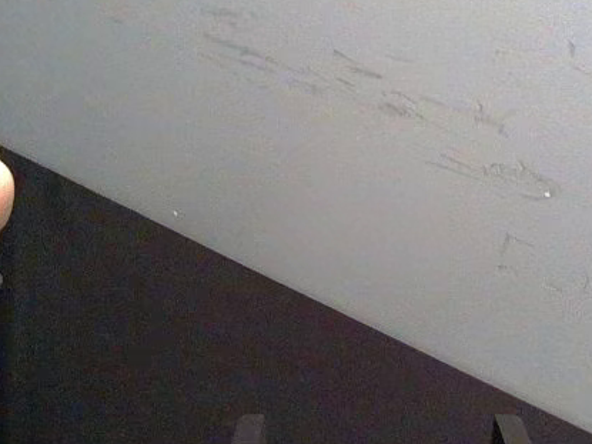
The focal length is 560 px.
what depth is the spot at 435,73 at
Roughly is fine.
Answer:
37cm
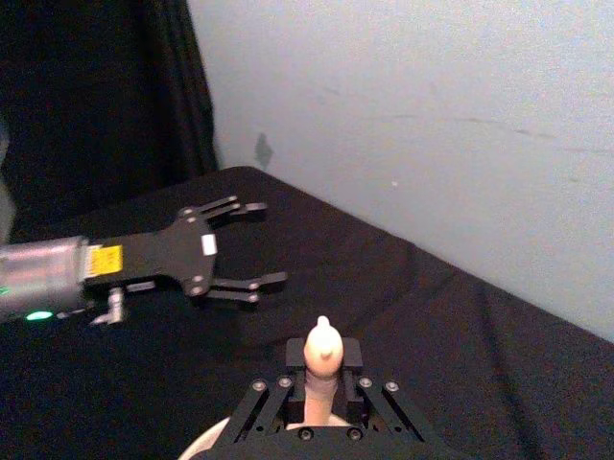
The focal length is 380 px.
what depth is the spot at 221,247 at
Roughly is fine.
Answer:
55cm
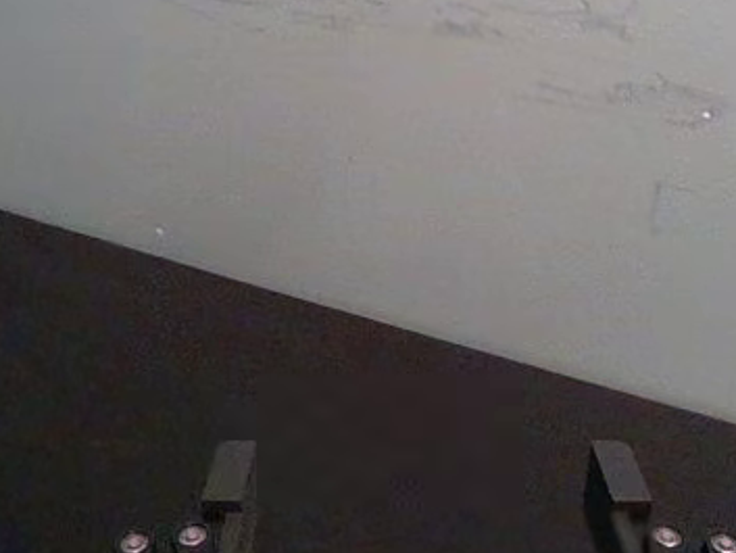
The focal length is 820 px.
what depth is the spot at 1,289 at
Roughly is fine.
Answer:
41cm
